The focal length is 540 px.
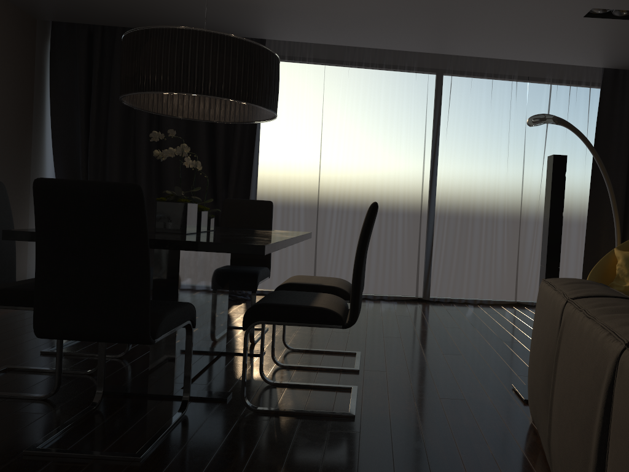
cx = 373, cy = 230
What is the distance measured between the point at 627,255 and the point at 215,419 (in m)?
3.39

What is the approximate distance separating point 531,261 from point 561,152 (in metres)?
1.22

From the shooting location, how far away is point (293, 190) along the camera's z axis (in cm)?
565

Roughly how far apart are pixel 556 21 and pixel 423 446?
349 centimetres

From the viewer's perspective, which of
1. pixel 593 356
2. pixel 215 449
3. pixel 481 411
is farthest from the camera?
pixel 481 411

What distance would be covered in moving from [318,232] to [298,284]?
8.57ft

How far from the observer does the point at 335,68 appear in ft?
18.4

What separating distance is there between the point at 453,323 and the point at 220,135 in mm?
2885

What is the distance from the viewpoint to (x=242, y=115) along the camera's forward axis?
306cm

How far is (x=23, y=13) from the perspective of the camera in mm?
4720

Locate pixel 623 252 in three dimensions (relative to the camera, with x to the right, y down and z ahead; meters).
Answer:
(2.01, 0.17, 4.36)

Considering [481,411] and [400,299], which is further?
[400,299]

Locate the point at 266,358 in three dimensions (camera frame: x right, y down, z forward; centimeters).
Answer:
(-65, 77, 327)

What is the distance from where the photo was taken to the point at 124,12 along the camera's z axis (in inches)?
181

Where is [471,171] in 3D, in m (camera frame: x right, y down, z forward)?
(1.04, -0.63, 5.79)

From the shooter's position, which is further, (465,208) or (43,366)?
(465,208)

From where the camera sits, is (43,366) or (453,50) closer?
(43,366)

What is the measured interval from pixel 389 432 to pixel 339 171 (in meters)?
3.72

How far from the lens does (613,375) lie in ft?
3.92

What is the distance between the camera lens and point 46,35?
201 inches

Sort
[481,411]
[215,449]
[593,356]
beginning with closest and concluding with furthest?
[593,356] < [215,449] < [481,411]

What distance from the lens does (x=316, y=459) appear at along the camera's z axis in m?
1.98

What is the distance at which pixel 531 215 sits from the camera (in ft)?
19.3
